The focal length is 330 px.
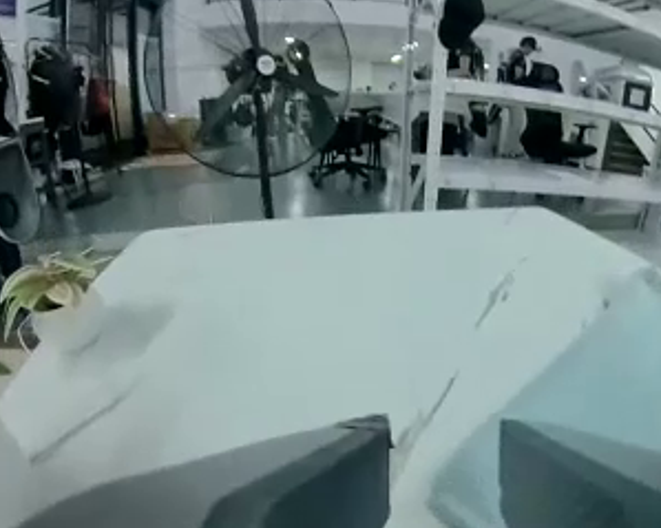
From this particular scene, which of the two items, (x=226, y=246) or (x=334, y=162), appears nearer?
(x=226, y=246)

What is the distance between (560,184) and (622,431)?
1.414 metres

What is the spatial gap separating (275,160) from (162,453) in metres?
1.254

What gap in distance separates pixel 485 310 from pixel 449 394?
110 millimetres

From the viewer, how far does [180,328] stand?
0.291 metres

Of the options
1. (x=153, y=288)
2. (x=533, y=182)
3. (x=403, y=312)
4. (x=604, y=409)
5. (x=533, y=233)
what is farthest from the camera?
(x=533, y=182)

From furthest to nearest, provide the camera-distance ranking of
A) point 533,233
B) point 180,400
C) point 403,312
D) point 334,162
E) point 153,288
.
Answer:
point 334,162, point 533,233, point 153,288, point 403,312, point 180,400

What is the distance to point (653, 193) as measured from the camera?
3.832 feet

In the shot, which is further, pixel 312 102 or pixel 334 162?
pixel 334 162

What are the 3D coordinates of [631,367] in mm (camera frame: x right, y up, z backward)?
(219, -83, -177)

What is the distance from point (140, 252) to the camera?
44.8 cm

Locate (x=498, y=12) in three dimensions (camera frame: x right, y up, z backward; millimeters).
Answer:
(722, 1253, -1253)

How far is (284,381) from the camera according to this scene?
22.7 centimetres

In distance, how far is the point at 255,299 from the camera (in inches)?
12.87

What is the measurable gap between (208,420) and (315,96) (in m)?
1.299

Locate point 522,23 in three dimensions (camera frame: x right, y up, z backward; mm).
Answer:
(920, 1315, -1340)

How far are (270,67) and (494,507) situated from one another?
127.7 centimetres

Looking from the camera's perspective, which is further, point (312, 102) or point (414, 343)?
point (312, 102)

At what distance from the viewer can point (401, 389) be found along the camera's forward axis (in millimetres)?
207

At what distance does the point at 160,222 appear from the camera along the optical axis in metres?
2.189

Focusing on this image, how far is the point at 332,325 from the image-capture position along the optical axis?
0.912 ft

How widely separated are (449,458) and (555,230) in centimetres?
43.9

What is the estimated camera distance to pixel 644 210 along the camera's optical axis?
177.9 cm
